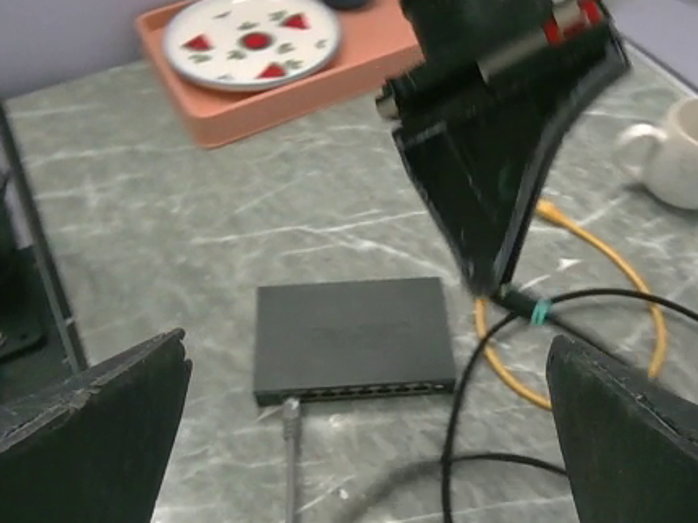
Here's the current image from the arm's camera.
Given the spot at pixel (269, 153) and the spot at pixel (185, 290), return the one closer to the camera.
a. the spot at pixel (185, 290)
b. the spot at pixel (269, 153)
a. the spot at pixel (185, 290)
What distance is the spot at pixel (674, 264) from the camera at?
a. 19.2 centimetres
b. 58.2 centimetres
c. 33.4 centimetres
b. 58.2 centimetres
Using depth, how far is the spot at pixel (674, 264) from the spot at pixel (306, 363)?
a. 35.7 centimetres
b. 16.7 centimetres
a. 35.7 centimetres
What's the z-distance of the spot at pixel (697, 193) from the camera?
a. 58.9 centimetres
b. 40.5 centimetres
a. 58.9 centimetres
